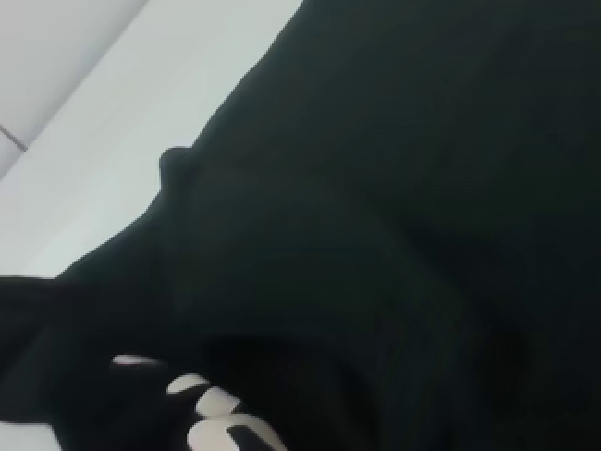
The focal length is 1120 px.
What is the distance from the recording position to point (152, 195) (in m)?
0.685

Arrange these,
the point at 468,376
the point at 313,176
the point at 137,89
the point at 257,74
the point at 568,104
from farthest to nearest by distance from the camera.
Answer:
the point at 137,89, the point at 257,74, the point at 313,176, the point at 568,104, the point at 468,376

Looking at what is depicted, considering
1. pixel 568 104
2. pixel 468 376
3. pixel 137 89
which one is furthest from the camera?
pixel 137 89

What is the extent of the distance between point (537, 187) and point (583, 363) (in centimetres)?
9.6

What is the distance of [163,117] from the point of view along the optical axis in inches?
30.21

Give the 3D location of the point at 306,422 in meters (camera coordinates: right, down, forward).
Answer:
(0.002, 0.072, 0.405)

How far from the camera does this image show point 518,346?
365mm

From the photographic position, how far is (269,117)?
626 millimetres

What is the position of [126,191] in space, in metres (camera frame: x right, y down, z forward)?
(-0.109, -0.021, 0.722)

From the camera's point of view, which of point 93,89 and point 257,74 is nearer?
point 257,74

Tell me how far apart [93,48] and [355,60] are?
1.432 ft

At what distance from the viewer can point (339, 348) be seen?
16.51 inches

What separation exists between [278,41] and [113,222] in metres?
0.150

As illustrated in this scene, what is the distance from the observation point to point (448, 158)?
471 millimetres

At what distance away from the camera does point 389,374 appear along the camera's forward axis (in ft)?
1.283

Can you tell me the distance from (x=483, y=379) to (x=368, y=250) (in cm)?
10.0

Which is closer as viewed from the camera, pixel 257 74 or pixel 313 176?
pixel 313 176

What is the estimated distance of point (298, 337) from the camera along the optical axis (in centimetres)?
43.7

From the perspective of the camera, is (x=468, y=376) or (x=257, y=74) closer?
(x=468, y=376)

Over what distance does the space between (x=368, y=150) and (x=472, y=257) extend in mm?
121

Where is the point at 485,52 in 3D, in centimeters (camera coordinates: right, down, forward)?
(8.3, -7.8, 50.8)

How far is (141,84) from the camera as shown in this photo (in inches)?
33.49

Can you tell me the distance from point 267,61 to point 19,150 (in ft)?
1.107
